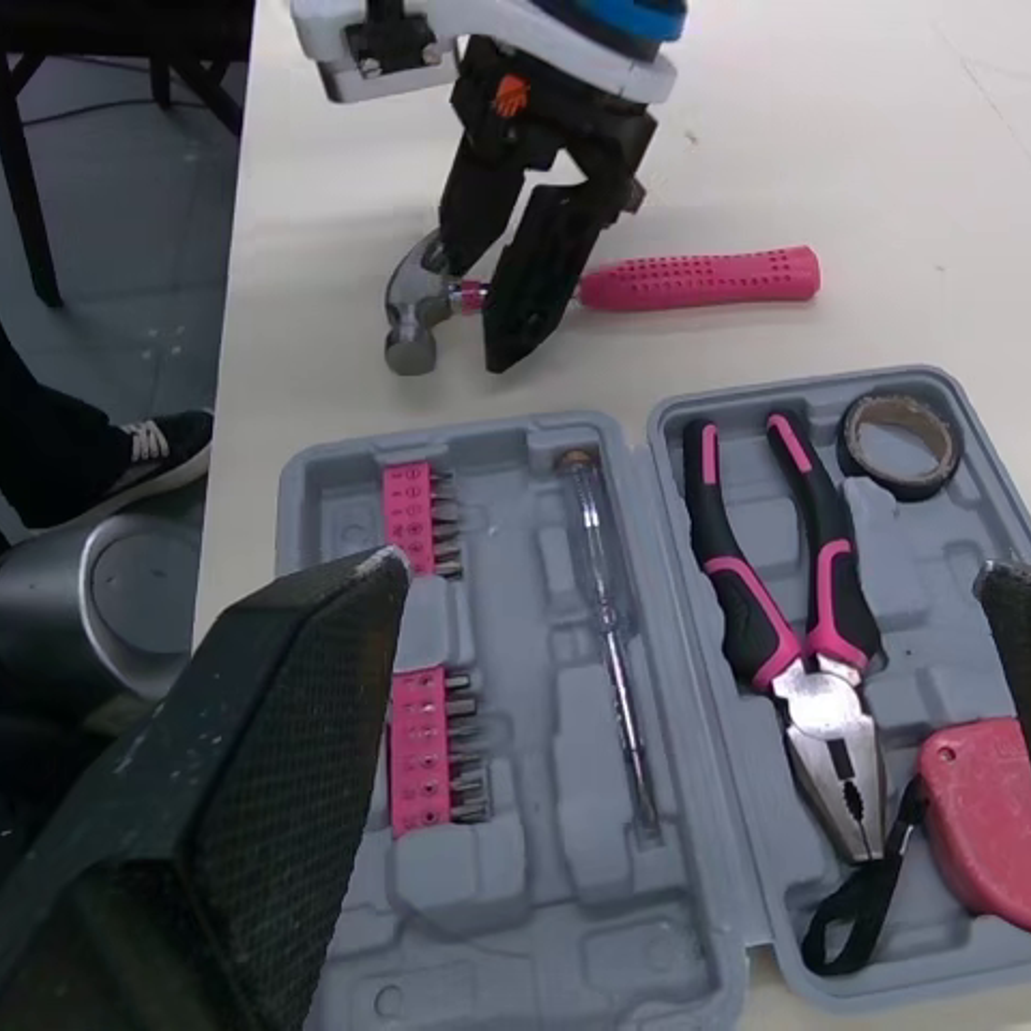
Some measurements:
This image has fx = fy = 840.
Query: For a 3 centimetres opening, is the dark tape roll at (x=907, y=413) narrow enough? True or false?
Result: false
Query: So how far is the dark tape roll at (x=907, y=413) from the pliers at (x=828, y=720) (cm)?
Result: 12.4 centimetres
Query: How far is the dark tape roll at (x=907, y=413) from me, looking through this camera (cm)?
Result: 30.7 centimetres
Query: If I'm looking through this camera, how far away is the pliers (cm)?
Result: 24.3 centimetres
